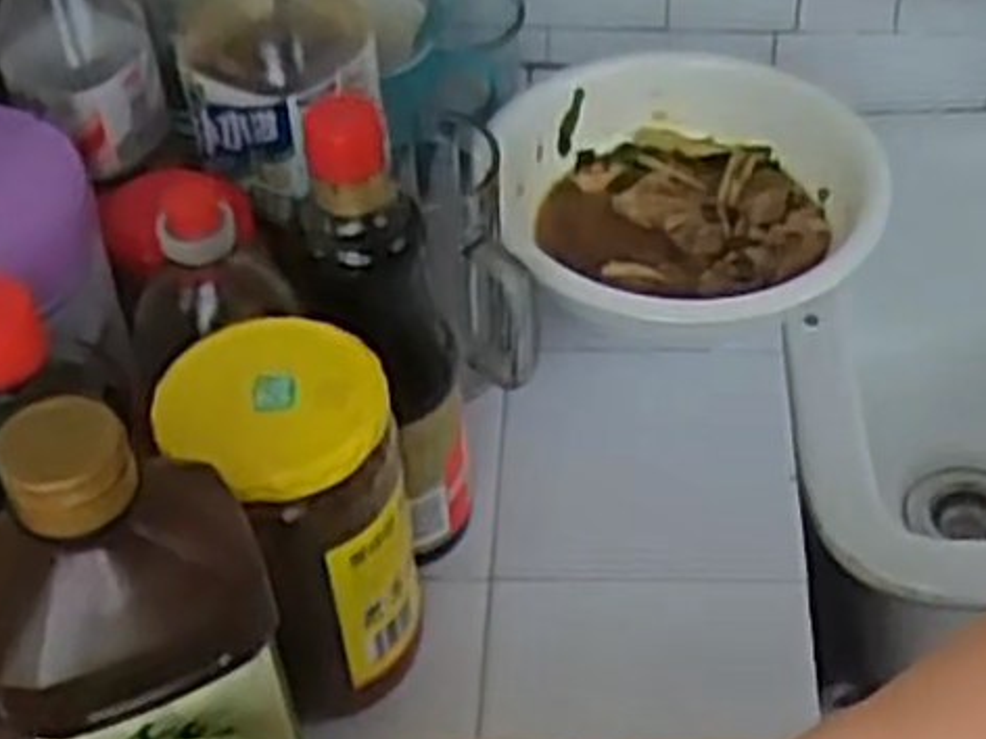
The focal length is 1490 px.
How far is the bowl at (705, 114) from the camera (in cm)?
82.4
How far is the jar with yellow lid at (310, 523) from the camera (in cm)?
59.6
